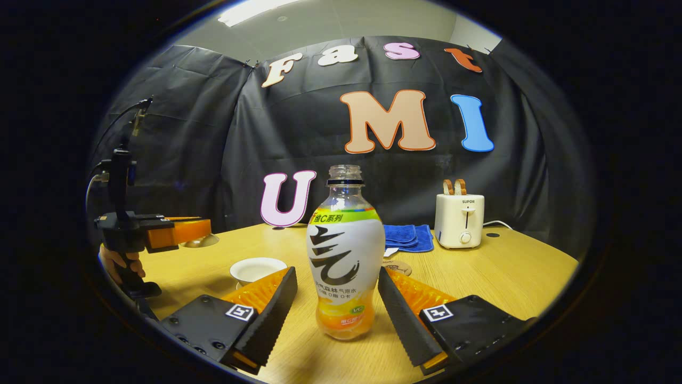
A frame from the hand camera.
Checking: how far is the coaster at pixel 398,266 from the bottle at pixel 344,255 in millimeters? Use a full sentence.
The Euclidean distance from the coaster at pixel 398,266 to the bottle at pixel 344,255 measures 302mm.
Depth of the coaster at pixel 398,266 from the viewer in millimeters? Use a full sentence.
The distance from the camera to the coaster at pixel 398,266 comes out to 345mm.
How far off is the surface at 315,307 from whoever took this picture in millimeters? Use a full sentence.
The surface at 315,307 has a depth from the camera of 211mm.
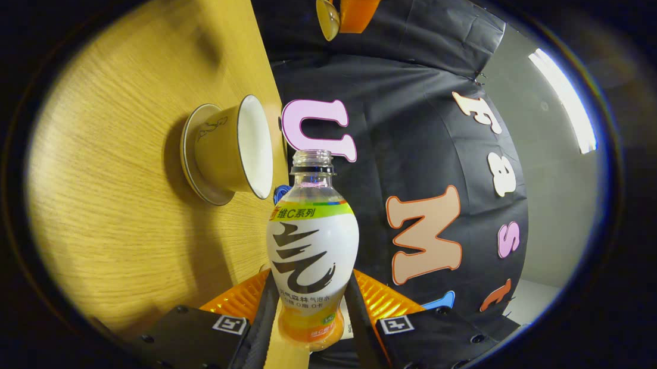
Checking: how far is the teacup at pixel 233,147 from the bottle at pixel 311,248 in millimeters? Use a full sentence.
The Euclidean distance from the teacup at pixel 233,147 to the bottle at pixel 311,248 measures 70mm.
Depth of the surface at 466,193 from the viewer in millimeters? Use a full sentence.
The distance from the camera to the surface at 466,193 comes out to 689mm.
How far off is the surface at 396,216 from whoever took this picture in millimeters? Use a full sentence.
The surface at 396,216 has a depth from the camera of 667mm.
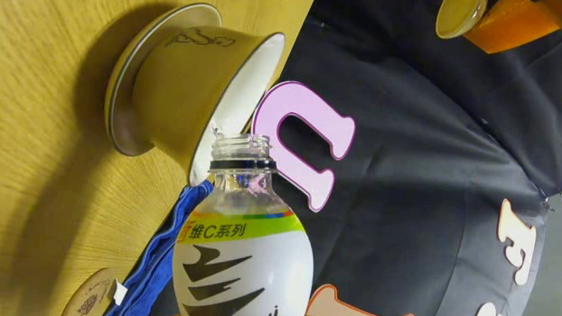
Checking: how far is the teacup at pixel 189,88 from the surface at 176,146 in millimeters? Use a full sentence.
The Euclidean distance from the teacup at pixel 189,88 to the surface at 176,146 measures 20mm.
Depth of the teacup at pixel 189,88 from the viewer in millimeters? Use a full sentence.
The distance from the camera to the teacup at pixel 189,88 comes out to 75mm.
How far off is the surface at 353,153 from whoever took this picture in millimeters? Use a full sentence.
The surface at 353,153 has a depth from the camera of 779mm.
